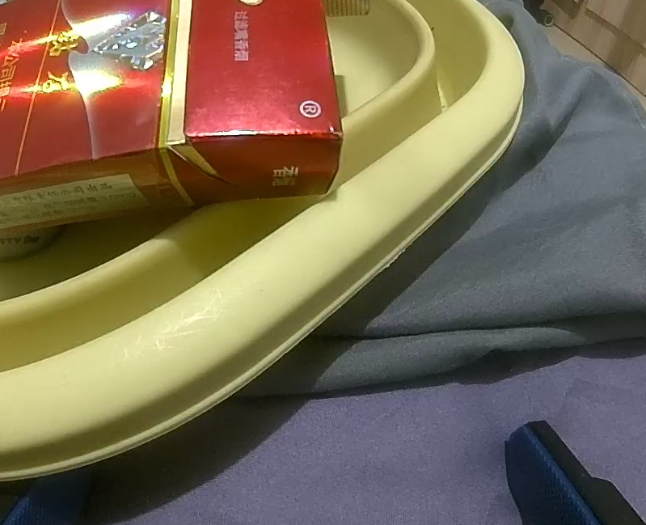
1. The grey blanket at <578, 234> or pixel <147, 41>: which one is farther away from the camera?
the grey blanket at <578, 234>
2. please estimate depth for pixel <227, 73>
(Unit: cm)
about 8.4 cm
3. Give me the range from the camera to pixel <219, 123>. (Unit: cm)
about 8.0 cm
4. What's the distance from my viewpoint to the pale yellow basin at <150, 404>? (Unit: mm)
about 68 mm
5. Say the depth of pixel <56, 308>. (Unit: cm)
about 7.7 cm
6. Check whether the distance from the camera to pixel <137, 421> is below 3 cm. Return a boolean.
false
